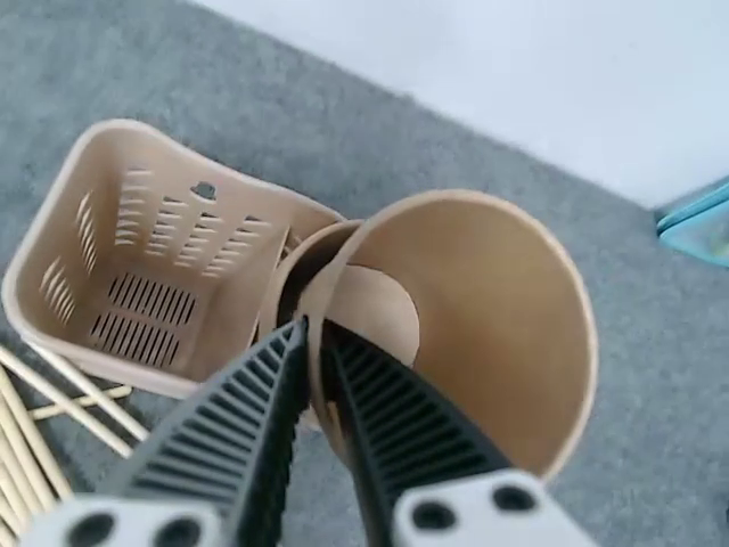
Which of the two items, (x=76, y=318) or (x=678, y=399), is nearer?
(x=76, y=318)

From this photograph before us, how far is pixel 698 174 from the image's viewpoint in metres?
0.515

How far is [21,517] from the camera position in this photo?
0.866 feet

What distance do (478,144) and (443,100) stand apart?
0.177 ft

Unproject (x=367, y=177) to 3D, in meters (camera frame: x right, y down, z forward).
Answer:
(0.003, -0.083, 0.431)

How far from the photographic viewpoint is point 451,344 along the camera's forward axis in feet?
0.663

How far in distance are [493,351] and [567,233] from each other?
0.367 metres

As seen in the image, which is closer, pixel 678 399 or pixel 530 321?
pixel 530 321

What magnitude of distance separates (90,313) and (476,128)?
1.224 feet

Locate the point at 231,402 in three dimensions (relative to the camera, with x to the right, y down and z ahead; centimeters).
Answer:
(-2.6, 2.5, 10.1)

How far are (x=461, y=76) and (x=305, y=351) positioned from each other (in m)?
0.395

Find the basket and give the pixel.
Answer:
(46, 256)

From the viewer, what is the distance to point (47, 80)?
0.343m

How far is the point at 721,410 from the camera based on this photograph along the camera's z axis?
50.7 cm

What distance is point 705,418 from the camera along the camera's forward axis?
49.7 centimetres

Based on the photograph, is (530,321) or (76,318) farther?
(76,318)

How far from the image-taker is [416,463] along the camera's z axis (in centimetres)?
8.8

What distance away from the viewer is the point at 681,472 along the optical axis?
1.541ft
